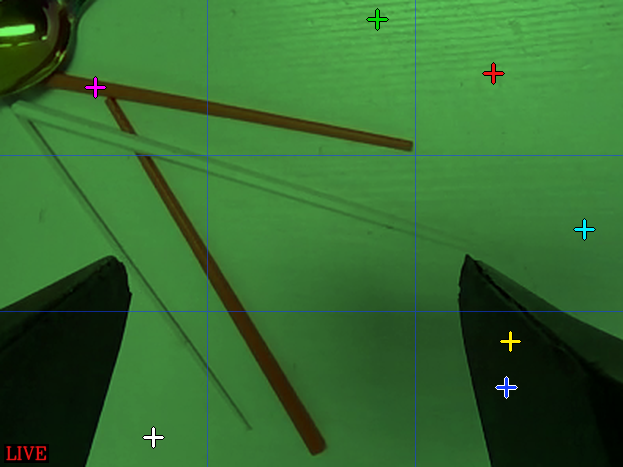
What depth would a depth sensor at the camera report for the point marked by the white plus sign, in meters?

0.31m

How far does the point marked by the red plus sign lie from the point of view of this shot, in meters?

0.24m

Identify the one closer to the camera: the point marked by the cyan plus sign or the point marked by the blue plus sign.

the point marked by the blue plus sign

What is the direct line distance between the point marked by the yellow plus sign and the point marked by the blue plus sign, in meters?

0.01m

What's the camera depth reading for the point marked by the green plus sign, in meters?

0.25m

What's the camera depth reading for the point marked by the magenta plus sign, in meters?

0.28m

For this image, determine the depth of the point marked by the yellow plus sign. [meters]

0.11m

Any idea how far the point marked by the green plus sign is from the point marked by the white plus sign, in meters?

0.23m

